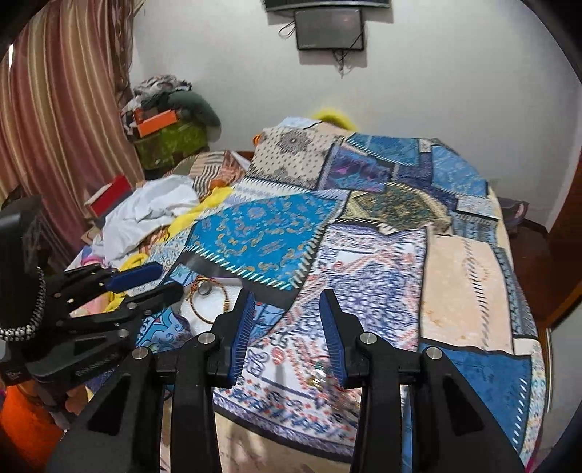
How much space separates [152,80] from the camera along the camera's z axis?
1147 millimetres

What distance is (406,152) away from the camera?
25.48 inches

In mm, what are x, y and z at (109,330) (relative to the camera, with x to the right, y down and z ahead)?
(-108, 56, 100)

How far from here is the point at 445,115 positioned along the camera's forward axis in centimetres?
94.7

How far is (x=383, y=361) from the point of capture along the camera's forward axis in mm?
63

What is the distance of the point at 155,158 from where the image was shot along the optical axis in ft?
4.671

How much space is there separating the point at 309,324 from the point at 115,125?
6.411 feet

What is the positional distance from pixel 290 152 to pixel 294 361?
55.9 cm

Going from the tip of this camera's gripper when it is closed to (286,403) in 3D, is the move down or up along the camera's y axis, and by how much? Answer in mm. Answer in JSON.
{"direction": "down", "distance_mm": 103}

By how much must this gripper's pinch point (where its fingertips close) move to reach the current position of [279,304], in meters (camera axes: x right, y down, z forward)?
(-0.006, 0.045, 0.151)

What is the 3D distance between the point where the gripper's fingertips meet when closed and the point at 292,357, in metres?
0.098

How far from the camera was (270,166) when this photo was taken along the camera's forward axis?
627mm

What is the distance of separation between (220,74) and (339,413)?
6.042ft

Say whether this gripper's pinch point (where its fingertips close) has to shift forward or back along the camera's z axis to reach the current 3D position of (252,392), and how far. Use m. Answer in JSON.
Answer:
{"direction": "forward", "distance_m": 0.036}

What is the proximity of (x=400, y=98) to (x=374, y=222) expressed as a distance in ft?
3.906

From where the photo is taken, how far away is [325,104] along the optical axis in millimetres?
1237

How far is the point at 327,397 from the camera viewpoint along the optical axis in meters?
0.158

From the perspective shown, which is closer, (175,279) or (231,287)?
(231,287)

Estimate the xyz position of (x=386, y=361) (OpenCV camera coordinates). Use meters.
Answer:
(0.035, 0.041, 0.062)

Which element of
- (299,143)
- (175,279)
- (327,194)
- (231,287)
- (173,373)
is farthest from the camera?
(299,143)

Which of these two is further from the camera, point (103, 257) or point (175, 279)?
point (103, 257)

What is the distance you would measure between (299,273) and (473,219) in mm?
467

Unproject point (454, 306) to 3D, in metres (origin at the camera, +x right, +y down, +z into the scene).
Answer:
(0.212, 0.082, 0.212)

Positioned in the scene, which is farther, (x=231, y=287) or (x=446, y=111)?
(x=446, y=111)

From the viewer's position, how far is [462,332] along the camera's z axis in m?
0.180

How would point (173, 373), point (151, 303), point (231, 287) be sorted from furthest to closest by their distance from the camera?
point (231, 287), point (151, 303), point (173, 373)

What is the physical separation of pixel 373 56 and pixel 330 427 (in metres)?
1.516
